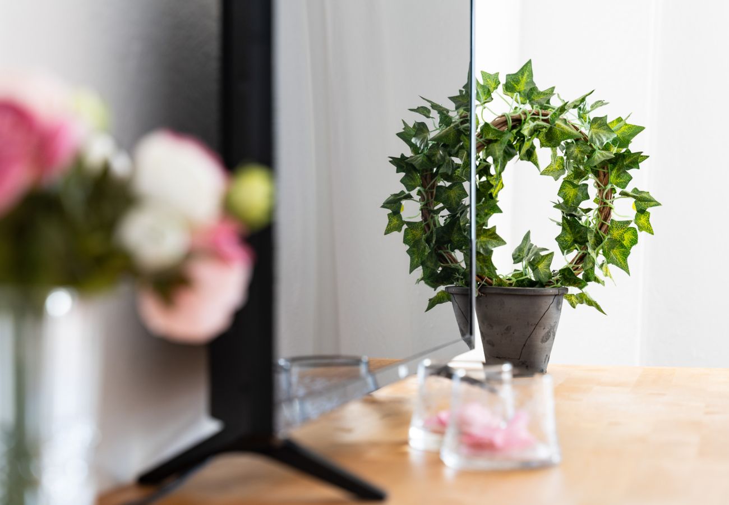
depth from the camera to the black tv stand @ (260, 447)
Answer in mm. 789 millimeters
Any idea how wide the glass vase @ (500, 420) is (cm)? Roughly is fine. 8 centimeters
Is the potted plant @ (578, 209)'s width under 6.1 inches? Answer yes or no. no
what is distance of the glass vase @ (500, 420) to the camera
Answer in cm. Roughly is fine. 87 centimeters
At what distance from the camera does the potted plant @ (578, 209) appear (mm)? 1332 millimeters
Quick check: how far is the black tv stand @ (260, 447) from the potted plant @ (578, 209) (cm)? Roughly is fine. 65 centimeters
